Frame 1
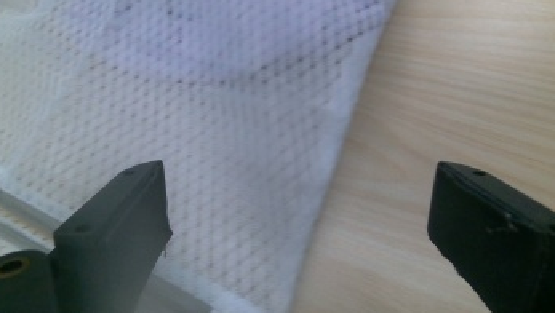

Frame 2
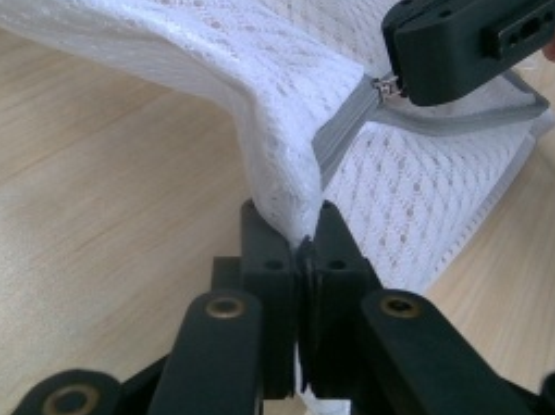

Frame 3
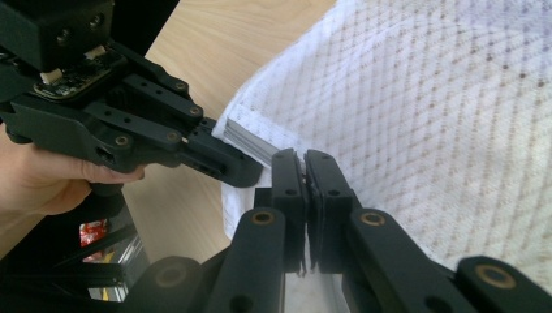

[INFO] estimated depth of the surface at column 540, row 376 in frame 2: 0.224 meters
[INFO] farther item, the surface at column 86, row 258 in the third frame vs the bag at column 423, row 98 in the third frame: The surface at column 86, row 258 in the third frame
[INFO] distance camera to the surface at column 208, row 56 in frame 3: 0.296 meters
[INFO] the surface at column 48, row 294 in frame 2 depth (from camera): 0.114 meters
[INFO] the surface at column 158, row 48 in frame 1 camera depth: 0.200 meters
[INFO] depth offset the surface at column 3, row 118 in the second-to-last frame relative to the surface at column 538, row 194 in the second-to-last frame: -0.165 meters
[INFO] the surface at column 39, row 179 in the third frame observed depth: 0.135 meters
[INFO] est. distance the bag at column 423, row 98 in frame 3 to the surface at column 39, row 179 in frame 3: 0.190 meters
